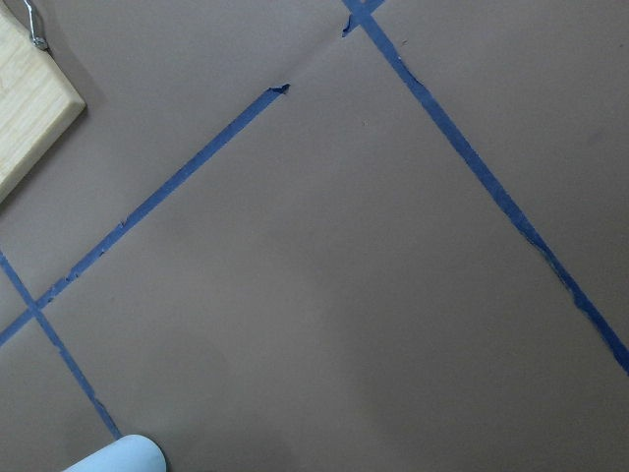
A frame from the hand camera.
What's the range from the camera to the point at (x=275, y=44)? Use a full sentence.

The point at (x=275, y=44) lies at roughly 34.9 cm from the camera.

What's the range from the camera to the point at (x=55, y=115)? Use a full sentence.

The point at (x=55, y=115) lies at roughly 38.8 cm from the camera.

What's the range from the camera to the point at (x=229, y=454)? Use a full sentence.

The point at (x=229, y=454) lies at roughly 39.3 cm from the camera.

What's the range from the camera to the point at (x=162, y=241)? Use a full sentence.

The point at (x=162, y=241) lies at roughly 39.0 cm from the camera.

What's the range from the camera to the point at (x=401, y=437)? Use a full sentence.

The point at (x=401, y=437) lies at roughly 35.2 cm from the camera.

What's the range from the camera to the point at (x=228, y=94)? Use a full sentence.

The point at (x=228, y=94) lies at roughly 36.2 cm from the camera.

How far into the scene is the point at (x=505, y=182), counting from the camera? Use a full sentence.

In camera coordinates, the point at (x=505, y=182) has a depth of 31.6 cm.

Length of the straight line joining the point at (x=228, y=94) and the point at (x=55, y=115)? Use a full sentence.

The distance separating the point at (x=228, y=94) and the point at (x=55, y=115) is roughly 15.5 cm.

